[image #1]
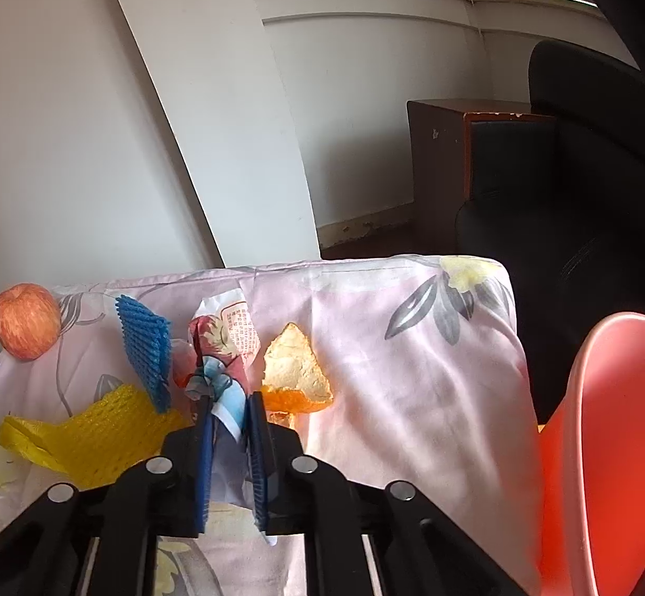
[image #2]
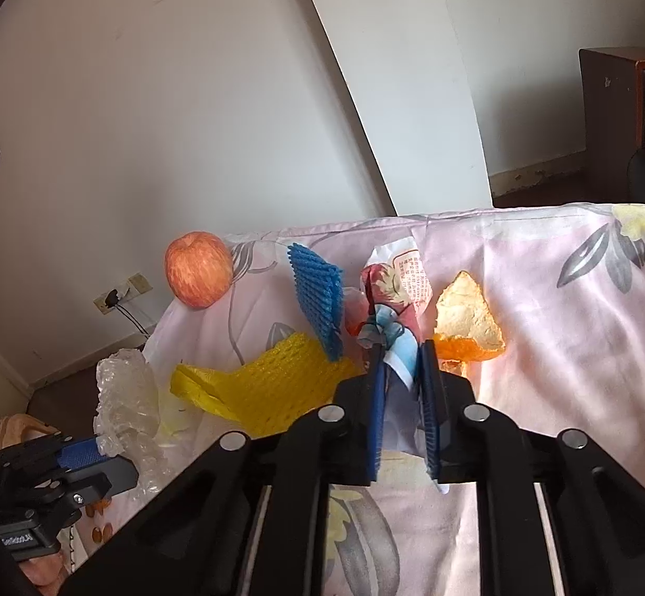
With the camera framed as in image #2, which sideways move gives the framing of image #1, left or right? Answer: right
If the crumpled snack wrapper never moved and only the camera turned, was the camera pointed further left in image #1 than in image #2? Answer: no
